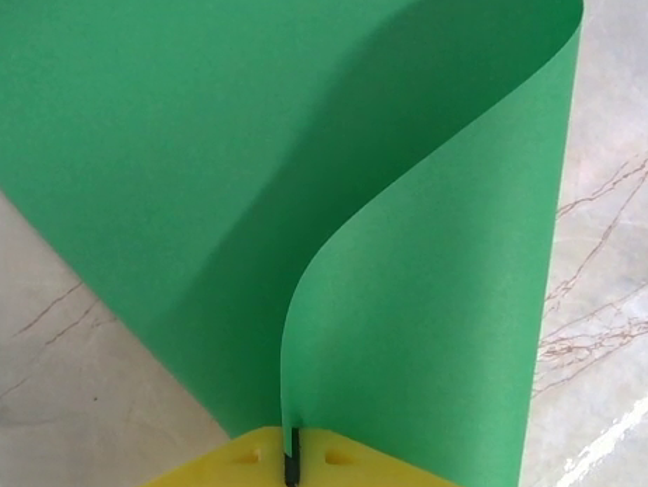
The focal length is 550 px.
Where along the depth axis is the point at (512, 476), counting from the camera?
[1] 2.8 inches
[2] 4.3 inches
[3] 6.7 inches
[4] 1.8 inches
[2]
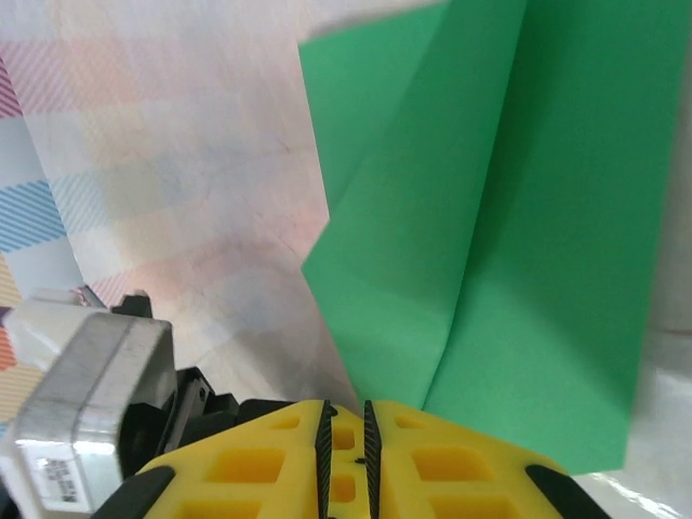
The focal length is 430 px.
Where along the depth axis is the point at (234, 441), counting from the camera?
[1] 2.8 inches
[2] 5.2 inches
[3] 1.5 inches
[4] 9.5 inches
[1]
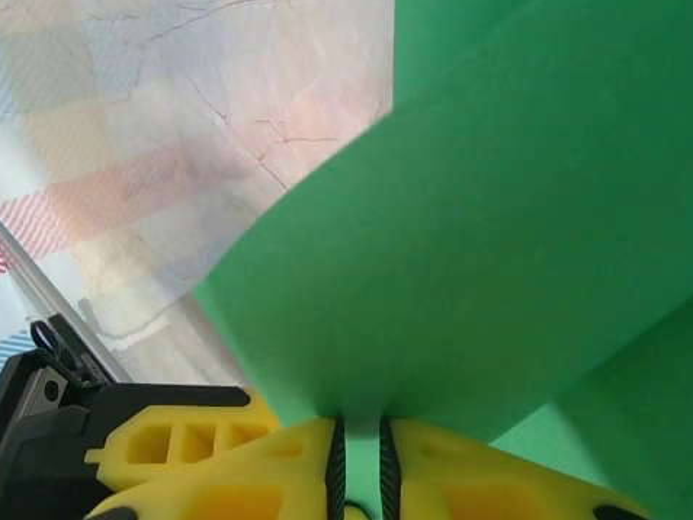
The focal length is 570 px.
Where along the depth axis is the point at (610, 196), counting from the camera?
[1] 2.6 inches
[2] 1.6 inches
[1]
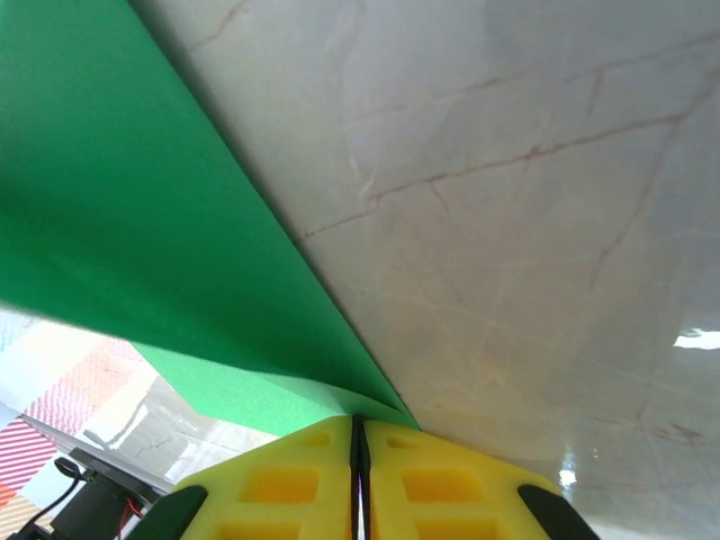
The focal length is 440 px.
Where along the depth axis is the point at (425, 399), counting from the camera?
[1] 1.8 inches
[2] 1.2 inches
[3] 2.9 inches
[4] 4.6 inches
[3]
